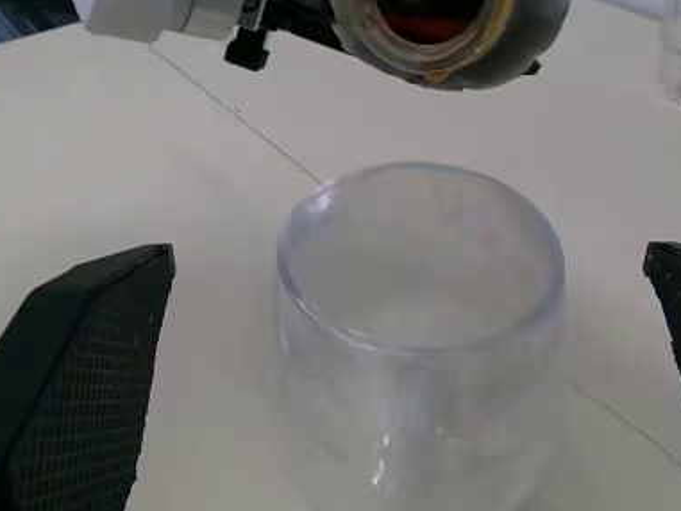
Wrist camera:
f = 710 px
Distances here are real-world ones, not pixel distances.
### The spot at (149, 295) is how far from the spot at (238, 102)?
approx. 44.1 centimeters

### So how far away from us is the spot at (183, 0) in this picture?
approx. 12.1 centimeters

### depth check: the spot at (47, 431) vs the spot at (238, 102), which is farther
the spot at (238, 102)

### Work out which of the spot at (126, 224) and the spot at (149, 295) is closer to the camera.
the spot at (149, 295)

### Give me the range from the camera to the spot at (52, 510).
approx. 6.5 centimeters

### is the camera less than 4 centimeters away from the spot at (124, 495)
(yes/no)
no

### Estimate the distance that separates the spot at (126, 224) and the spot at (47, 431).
approx. 37.4 centimeters

